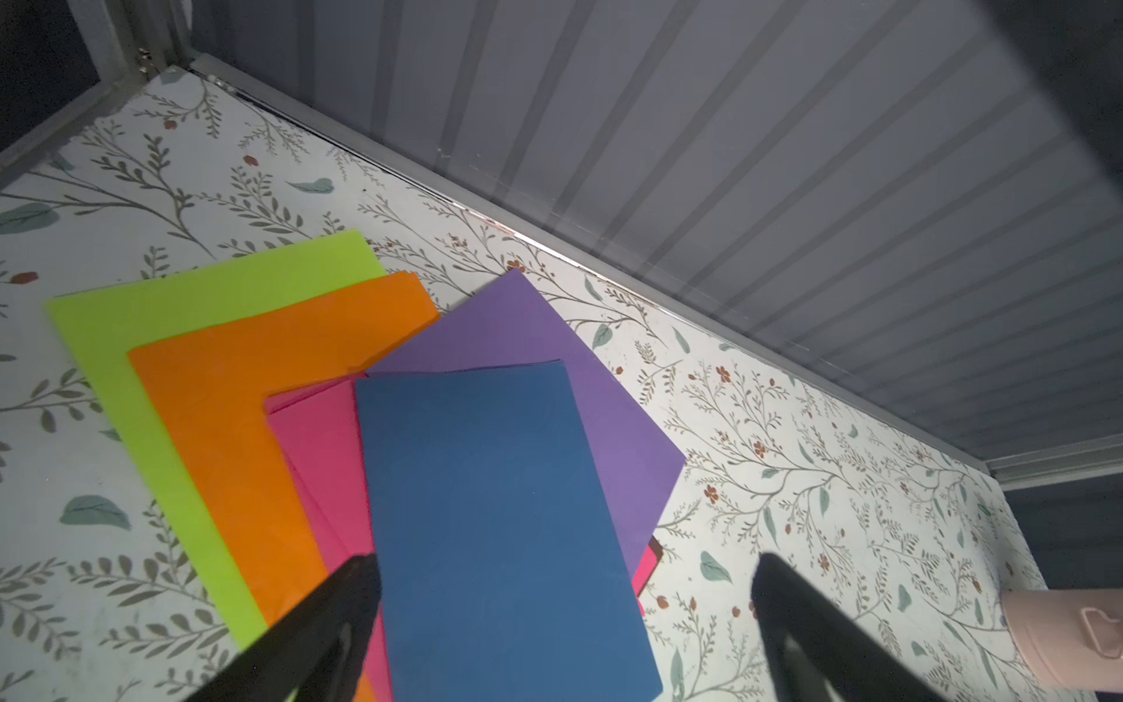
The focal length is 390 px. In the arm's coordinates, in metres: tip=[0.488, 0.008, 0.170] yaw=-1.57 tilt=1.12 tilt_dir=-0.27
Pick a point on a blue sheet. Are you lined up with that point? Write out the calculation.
Blue sheet: at (512, 618)
Where the gripper would land if it went straight down: (424, 601)
Gap right in the image ≈ 0.050 m
Gap up in the image ≈ -0.006 m
Image right, in the arm's axes = (cos(yaw), sin(yaw)) = (cos(-1.57), sin(-1.57)) = (0.001, -1.000)
Image up, in the arm's axes = (-sin(yaw), cos(yaw)) = (1.000, 0.001)
Move = gap right × image right + gap up × image up = 0.050 × (0.001, -1.000) + (-0.006) × (1.000, 0.001) = (-0.006, -0.050) m
New position = tip + move = (0.488, 0.008) + (-0.006, -0.050) = (0.482, -0.042) m
Length of the move = √((-0.006)² + (-0.050)²) = 0.050 m
Lined up (within 0.02 m)? 0.050 ≥ 0.02, so no
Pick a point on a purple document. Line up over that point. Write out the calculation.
Purple document: at (505, 327)
Where the gripper would land if it went straight down: (424, 601)
Gap right in the image ≈ 0.029 m
Gap up in the image ≈ 0.171 m
Image right, in the arm's axes = (cos(yaw), sin(yaw)) = (cos(-1.57), sin(-1.57)) = (0.001, -1.000)
Image up, in the arm's axes = (-sin(yaw), cos(yaw)) = (1.000, 0.001)
Move = gap right × image right + gap up × image up = 0.029 × (0.001, -1.000) + 0.171 × (1.000, 0.001) = (0.171, -0.029) m
New position = tip + move = (0.488, 0.008) + (0.171, -0.029) = (0.659, -0.021) m
Length of the move = √(0.171² + (-0.029)²) = 0.173 m
Already lined up (within 0.02 m)? 0.173 ≥ 0.02, so no
